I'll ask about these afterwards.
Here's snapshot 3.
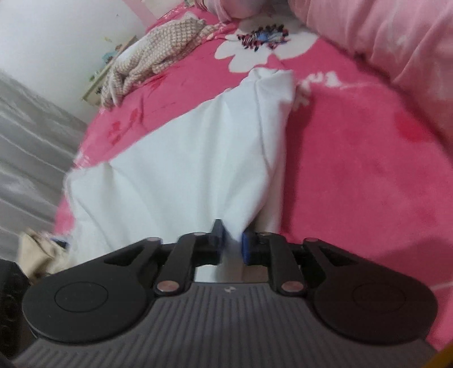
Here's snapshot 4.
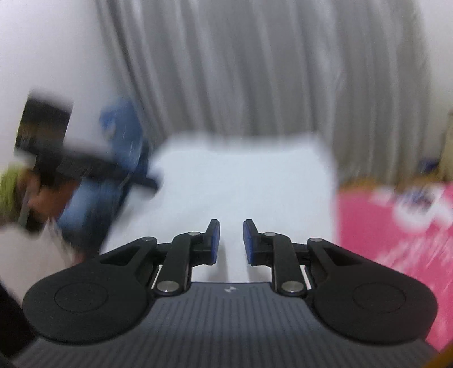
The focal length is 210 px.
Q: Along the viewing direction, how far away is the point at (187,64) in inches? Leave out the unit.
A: 41.0
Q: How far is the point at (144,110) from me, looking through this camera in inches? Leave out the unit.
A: 47.3
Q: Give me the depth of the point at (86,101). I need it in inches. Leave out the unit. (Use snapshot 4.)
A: 38.3
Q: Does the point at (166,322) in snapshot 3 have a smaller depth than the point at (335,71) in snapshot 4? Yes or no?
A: Yes.
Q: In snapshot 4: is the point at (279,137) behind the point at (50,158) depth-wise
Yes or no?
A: Yes.
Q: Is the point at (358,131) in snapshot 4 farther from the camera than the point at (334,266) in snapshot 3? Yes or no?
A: Yes.
